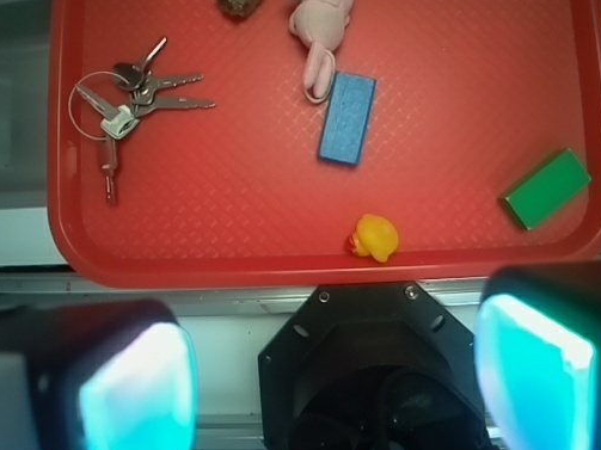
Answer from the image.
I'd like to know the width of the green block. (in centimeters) The physical width of the green block comes out to 3.2 centimeters.
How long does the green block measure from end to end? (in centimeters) In real life, the green block is about 6.5 centimeters long.
